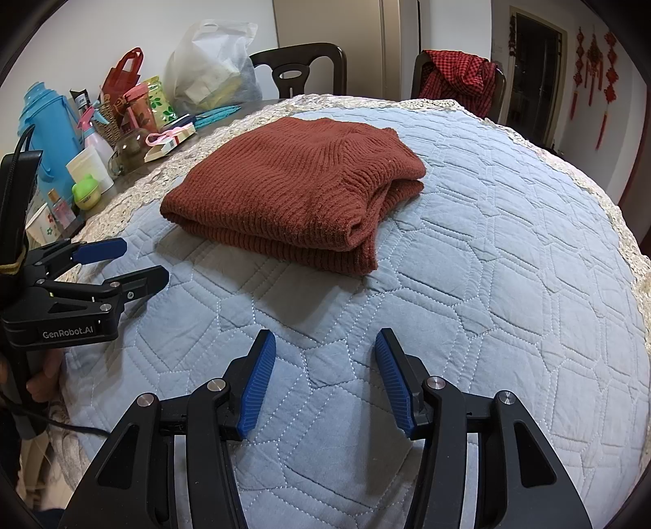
Q1. Checking: how far is the rust-red knitted sweater at (293,187) from my camera right now, in millimetres?
A1. 145

Q2. The spot at (275,136) is how far from the camera, in millimetres?
A2. 203

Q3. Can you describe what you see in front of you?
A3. A folded rust-coloured knit garment lies on a table with a pale blue quilted cover, with black grippers in the foreground and assorted household items and chairs behind it.

Q4. Find the distance between the red checked garment at (460,77) and the camera. Use millimetres.
A4. 568

Q5. How much is the distance from the rust-red knitted sweater at (293,187) to the spot at (189,254), in millimetres?
A5. 95

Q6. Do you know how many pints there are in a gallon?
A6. Eight pints

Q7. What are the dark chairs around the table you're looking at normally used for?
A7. They are used for sitting on.

